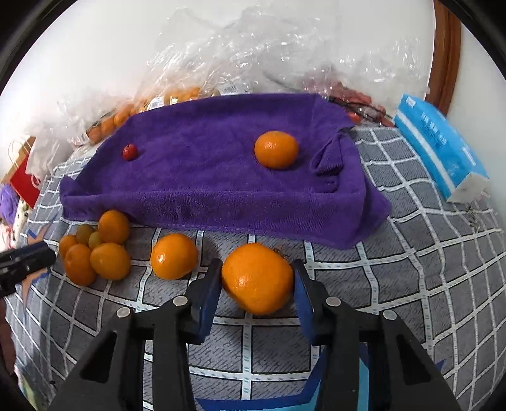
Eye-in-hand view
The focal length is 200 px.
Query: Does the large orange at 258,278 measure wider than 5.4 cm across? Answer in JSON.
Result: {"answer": false}
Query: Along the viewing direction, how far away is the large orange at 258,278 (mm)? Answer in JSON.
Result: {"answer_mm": 93}
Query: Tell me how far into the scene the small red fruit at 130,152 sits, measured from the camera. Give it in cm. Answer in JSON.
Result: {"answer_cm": 22.1}
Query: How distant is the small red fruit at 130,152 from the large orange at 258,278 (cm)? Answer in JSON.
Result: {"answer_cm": 25.0}
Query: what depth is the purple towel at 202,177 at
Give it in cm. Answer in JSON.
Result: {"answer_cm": 18.9}
